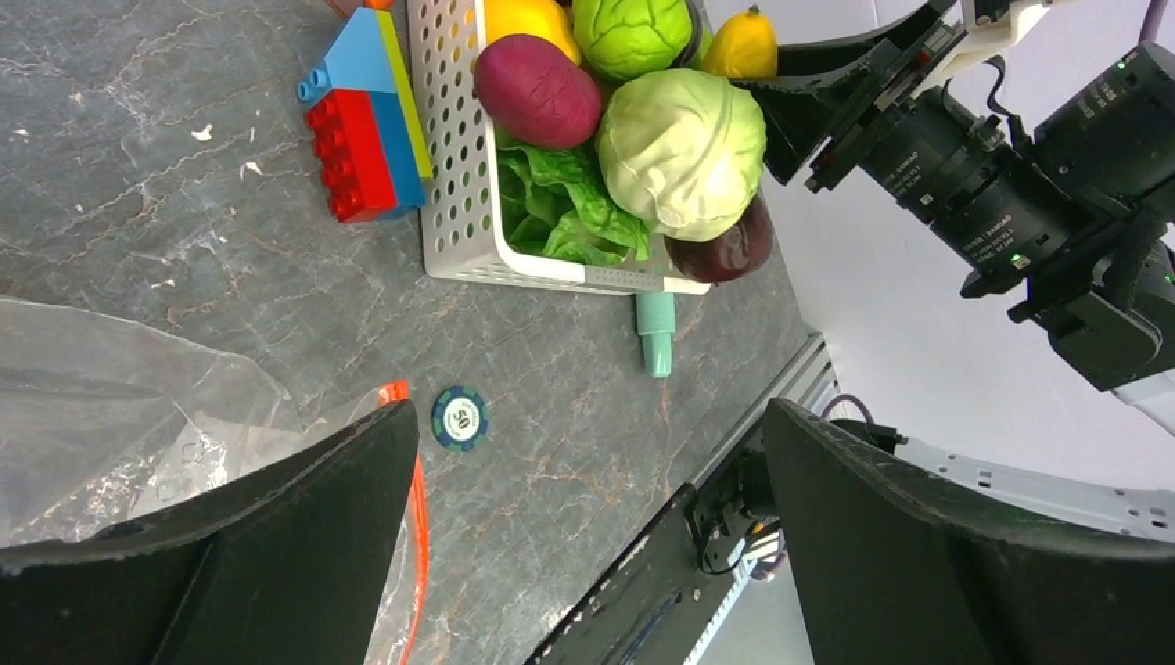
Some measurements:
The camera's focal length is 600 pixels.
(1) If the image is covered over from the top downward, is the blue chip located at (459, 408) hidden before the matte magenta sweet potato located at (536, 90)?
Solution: No.
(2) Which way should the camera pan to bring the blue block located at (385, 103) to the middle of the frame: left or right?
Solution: Left.
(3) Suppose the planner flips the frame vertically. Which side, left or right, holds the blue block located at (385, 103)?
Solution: Left.
